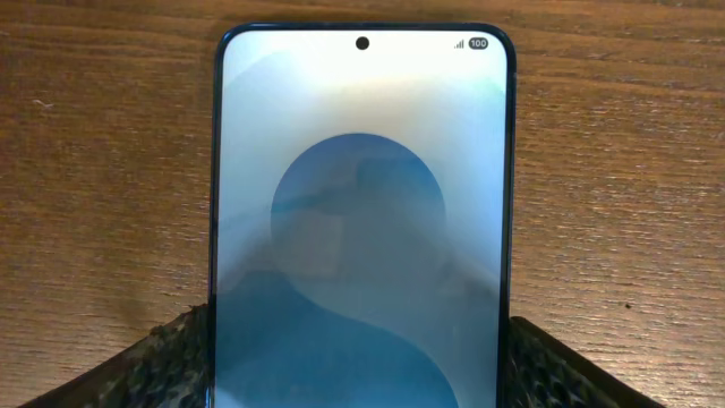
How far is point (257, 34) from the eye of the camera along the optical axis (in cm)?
8.7

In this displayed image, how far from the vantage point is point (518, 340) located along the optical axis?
89 millimetres

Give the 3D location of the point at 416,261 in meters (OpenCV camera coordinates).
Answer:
(0.013, 0.014, 0.088)

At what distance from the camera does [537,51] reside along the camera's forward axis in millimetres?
99

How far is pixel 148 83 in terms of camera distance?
105mm

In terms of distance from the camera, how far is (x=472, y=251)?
8.8 centimetres

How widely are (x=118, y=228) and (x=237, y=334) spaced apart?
0.050 meters

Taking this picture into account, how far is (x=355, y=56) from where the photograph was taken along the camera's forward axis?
8.6 centimetres

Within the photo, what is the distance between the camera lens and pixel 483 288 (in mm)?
88

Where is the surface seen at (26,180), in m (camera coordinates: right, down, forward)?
(-0.099, -0.007, 0.107)

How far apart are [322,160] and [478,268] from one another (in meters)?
0.045

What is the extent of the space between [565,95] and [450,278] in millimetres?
59

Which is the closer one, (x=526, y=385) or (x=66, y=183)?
(x=526, y=385)

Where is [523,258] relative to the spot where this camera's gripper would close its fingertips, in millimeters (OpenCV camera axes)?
(45, -19, 5)

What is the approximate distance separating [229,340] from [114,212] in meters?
0.052

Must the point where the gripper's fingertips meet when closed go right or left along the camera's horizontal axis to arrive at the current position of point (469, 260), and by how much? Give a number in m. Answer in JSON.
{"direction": "right", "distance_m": 0.026}

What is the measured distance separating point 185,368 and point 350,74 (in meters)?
0.082

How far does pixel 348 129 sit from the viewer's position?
0.087 meters

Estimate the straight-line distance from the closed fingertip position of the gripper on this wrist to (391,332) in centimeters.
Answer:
1.0

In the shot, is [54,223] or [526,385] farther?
[54,223]

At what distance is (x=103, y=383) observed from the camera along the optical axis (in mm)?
62

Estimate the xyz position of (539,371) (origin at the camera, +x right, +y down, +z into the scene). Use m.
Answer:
(0.040, 0.037, 0.082)

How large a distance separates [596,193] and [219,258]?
3.95 inches
